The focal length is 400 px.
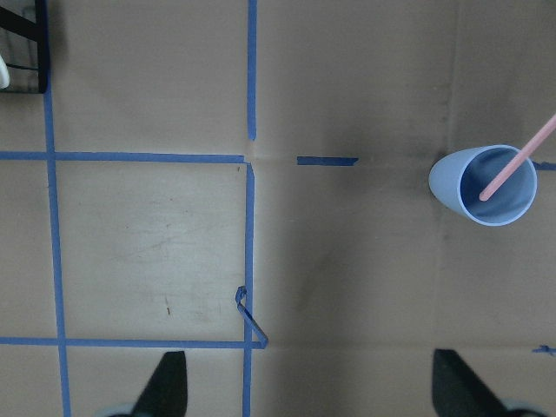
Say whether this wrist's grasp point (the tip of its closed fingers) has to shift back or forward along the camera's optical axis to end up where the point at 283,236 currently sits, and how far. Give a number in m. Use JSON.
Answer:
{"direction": "forward", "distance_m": 0.340}

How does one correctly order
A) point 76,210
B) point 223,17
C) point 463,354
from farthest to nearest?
point 463,354
point 76,210
point 223,17

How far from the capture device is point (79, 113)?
1.559 feet

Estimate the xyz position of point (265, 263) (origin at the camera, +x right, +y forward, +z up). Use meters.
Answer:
(-0.021, 0.505, -0.070)

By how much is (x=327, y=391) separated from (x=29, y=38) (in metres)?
0.556

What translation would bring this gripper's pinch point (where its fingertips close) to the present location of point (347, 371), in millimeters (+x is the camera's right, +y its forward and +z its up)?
(74, 368, -157)

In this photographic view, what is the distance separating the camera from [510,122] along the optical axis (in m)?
0.480

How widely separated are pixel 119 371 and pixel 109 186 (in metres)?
0.244

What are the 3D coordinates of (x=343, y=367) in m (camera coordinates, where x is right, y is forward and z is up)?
(0.081, 0.528, -0.210)

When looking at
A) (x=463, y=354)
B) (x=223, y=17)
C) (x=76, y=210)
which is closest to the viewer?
(x=223, y=17)

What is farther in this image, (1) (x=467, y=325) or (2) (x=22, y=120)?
(1) (x=467, y=325)

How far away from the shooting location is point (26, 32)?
0.432 meters

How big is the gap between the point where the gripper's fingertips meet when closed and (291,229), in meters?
0.340

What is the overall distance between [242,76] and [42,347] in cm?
43.0

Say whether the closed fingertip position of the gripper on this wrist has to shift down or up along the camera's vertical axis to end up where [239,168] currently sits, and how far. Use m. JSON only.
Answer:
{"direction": "up", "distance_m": 0.106}

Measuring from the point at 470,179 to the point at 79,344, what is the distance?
1.754 feet

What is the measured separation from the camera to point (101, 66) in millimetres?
467

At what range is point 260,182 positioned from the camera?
49.0 cm

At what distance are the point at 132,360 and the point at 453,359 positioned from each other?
488mm

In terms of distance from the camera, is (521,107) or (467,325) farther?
(467,325)

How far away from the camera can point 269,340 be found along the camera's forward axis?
52.1cm

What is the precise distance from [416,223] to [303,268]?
151 millimetres

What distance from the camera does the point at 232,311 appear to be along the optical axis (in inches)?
20.26

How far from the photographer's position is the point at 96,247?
500 mm

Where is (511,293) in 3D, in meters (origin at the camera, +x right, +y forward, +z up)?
(0.293, 0.513, -0.109)

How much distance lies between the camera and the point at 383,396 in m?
0.535

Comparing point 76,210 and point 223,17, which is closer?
point 223,17
